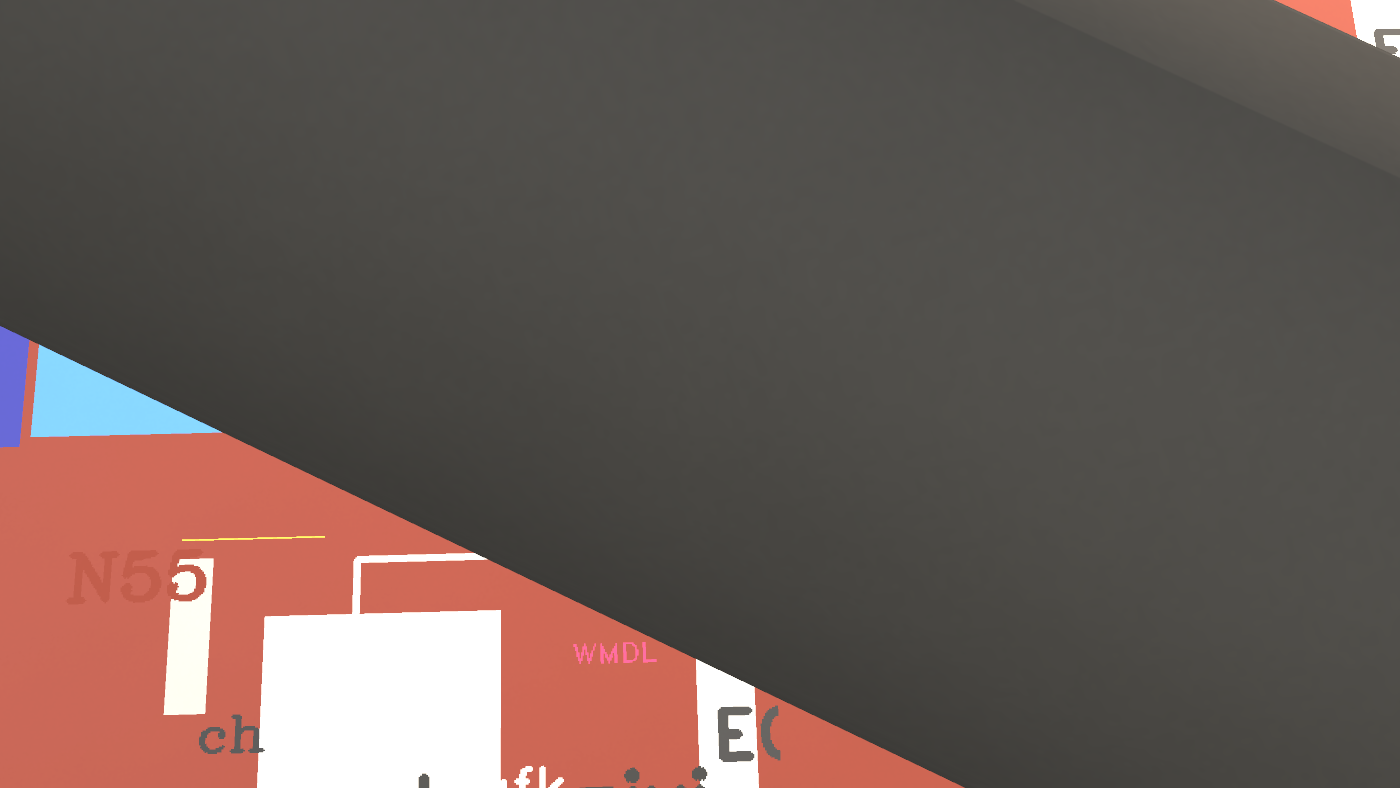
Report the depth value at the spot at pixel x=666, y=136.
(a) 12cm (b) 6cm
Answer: a
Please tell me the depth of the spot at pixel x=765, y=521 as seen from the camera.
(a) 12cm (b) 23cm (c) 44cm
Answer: a
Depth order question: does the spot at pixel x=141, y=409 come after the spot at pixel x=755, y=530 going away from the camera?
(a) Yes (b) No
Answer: a
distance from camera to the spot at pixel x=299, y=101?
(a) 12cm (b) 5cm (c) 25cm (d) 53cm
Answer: a
